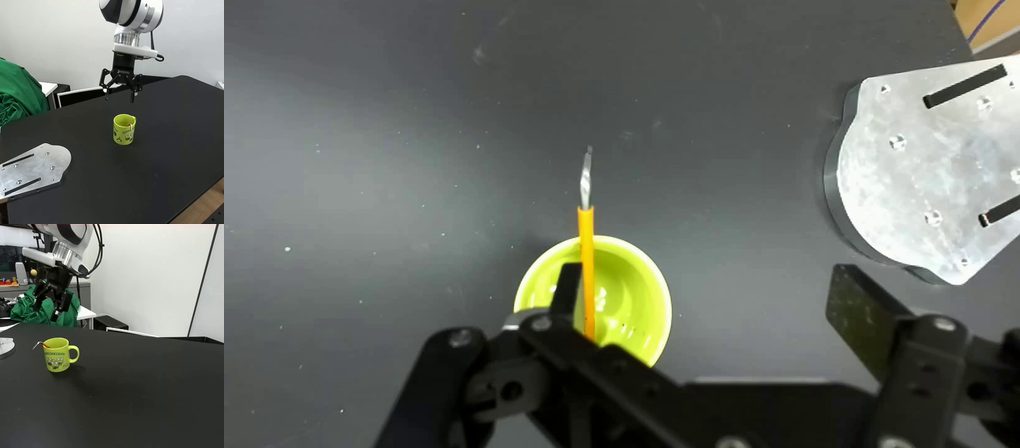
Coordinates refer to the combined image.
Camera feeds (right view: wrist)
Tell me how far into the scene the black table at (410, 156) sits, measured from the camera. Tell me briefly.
Estimated at 0.334 metres.
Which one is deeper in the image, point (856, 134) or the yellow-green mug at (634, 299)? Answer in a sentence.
That's point (856, 134).
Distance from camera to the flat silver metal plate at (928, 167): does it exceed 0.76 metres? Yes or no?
no
